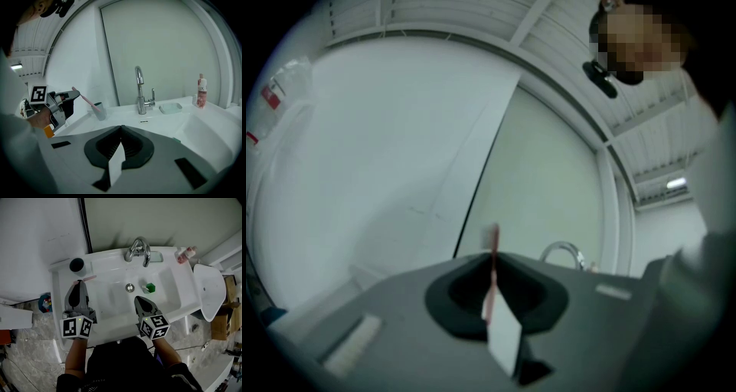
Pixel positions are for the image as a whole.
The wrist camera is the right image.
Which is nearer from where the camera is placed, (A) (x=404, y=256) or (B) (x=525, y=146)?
(A) (x=404, y=256)

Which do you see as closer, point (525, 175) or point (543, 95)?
point (525, 175)

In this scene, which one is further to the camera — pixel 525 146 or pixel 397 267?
pixel 525 146

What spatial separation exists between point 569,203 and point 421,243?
36.71 inches

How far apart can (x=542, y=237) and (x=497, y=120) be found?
2.105 feet

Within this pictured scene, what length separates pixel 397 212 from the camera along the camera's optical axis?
247mm

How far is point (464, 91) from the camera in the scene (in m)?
0.42

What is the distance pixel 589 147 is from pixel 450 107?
78.51 inches

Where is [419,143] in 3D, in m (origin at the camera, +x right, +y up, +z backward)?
(-0.222, 0.162, -0.303)

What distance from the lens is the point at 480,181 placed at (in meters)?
0.53

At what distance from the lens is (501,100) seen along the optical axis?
500 mm

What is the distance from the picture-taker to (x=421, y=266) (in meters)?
0.24

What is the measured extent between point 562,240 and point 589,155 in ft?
4.45

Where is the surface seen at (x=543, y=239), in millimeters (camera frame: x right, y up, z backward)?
(299, -250, -603)

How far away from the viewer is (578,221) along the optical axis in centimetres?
78.7

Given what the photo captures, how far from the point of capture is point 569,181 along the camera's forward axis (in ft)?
2.77

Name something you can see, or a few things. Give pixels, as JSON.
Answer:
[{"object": "pink handle", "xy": [494, 256]}]

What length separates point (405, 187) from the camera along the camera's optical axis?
0.879 ft
